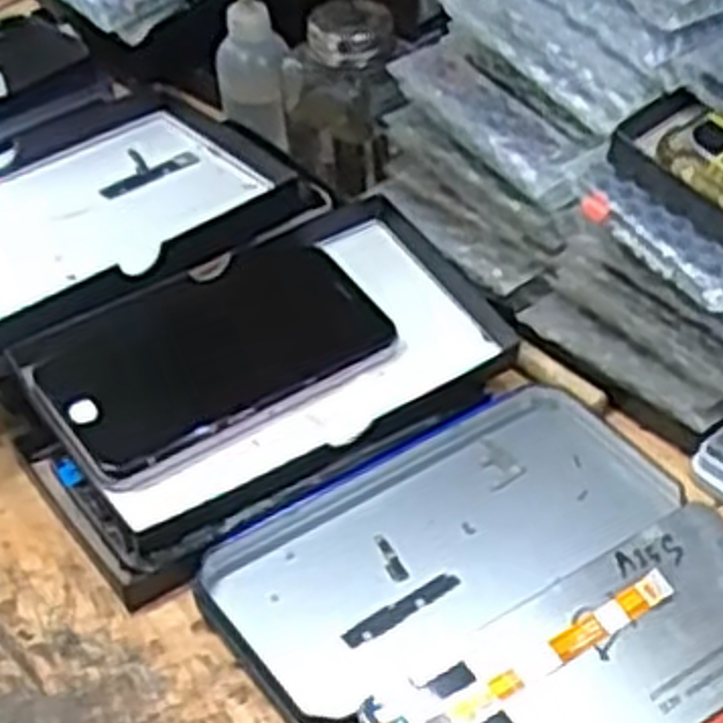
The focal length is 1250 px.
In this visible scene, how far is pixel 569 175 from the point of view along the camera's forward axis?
0.479 m

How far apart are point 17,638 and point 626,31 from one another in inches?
12.21

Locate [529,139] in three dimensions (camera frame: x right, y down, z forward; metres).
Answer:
(0.065, -0.084, 0.498)

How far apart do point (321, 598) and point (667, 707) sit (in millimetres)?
131

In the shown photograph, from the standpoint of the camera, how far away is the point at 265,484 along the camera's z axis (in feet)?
1.532

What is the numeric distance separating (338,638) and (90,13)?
0.408 metres

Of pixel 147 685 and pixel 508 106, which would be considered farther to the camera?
pixel 508 106

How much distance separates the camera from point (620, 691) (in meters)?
0.405

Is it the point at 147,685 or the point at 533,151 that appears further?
the point at 533,151

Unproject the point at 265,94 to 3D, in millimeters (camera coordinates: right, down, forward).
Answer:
(-45, -125, 625)

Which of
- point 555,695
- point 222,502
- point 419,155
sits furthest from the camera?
point 419,155

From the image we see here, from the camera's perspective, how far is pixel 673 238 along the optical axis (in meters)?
0.445

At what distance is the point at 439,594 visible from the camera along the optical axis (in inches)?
17.88

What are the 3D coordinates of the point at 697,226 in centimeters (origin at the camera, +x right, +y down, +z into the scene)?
(11.8, -4.7, 44.5)

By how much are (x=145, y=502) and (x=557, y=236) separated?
193 mm

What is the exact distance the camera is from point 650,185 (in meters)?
0.456

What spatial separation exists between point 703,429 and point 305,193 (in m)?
0.209

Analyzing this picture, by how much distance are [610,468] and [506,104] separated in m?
0.148

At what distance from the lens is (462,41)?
0.518 m

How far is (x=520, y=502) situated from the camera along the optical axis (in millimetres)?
486

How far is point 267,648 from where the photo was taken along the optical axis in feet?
1.429

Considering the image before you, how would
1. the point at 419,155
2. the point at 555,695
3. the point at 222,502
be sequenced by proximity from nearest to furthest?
the point at 555,695 < the point at 222,502 < the point at 419,155
